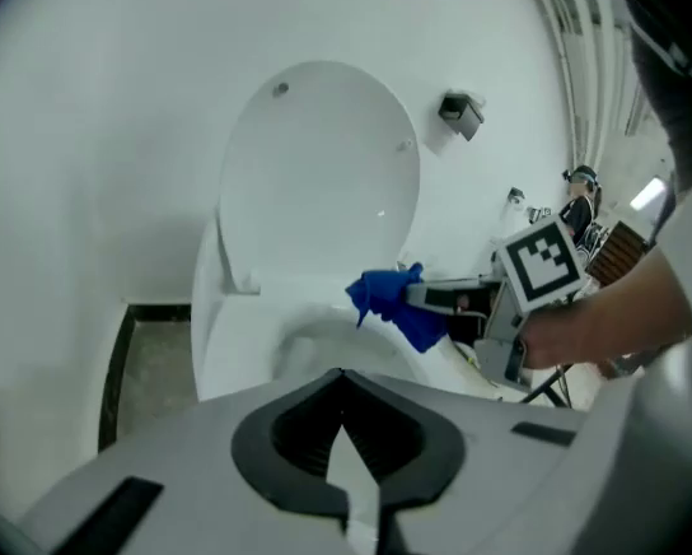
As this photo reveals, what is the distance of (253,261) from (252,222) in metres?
0.066

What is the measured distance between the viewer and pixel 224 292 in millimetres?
273

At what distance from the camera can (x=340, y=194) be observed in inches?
13.06

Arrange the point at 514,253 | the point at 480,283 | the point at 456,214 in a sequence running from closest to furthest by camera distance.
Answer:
the point at 514,253 < the point at 480,283 < the point at 456,214

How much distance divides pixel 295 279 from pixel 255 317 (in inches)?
4.31

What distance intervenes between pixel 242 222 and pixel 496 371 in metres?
0.380

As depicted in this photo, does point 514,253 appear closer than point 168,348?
Yes

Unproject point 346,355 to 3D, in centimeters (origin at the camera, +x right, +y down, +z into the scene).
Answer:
(0.2, 17.7, 41.5)

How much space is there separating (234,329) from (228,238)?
0.445ft

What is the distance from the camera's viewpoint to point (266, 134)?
226 mm

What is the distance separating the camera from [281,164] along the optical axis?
0.862 ft

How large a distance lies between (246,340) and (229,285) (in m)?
0.104

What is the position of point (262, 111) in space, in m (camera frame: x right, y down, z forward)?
(-0.115, -0.235, 0.206)

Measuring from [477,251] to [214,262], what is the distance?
1760 millimetres

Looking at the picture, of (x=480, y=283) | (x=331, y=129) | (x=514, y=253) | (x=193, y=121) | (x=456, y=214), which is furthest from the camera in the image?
(x=456, y=214)

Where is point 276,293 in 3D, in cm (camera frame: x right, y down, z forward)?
(-11.4, 2.6, 30.4)

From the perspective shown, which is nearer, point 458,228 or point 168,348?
point 168,348

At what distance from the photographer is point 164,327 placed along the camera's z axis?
0.534 m

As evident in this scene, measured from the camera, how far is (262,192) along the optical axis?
0.870 ft

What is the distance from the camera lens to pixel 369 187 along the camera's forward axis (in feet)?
1.143

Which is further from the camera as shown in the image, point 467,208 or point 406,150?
point 467,208

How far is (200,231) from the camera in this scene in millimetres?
476

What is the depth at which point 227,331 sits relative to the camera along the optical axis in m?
0.221
